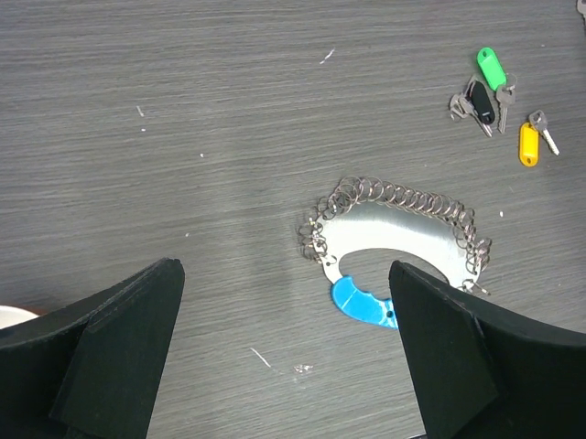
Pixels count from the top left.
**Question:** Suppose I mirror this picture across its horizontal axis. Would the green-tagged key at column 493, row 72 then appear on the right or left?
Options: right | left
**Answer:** right

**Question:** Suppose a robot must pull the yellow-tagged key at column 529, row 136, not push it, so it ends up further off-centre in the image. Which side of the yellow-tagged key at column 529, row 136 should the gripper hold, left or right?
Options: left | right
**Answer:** right

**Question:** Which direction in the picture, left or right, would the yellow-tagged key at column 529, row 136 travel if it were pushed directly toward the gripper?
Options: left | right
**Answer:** left

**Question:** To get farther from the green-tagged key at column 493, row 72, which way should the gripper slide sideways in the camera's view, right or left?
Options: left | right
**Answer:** left

